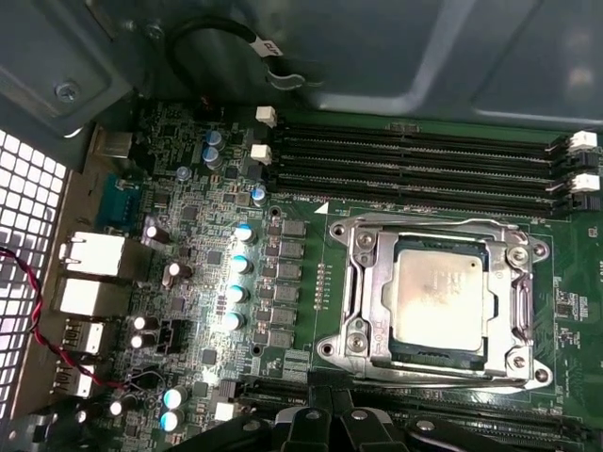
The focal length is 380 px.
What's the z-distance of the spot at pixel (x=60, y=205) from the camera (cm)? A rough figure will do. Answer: The spot at pixel (x=60, y=205) sits 15 cm from the camera.
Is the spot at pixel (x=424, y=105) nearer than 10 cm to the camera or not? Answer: no
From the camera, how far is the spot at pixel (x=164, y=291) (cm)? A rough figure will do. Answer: The camera is separated from the spot at pixel (x=164, y=291) by 18 cm.
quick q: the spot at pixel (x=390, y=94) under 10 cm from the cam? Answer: no
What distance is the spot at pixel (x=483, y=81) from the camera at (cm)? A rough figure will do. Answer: The depth of the spot at pixel (x=483, y=81) is 16 cm.
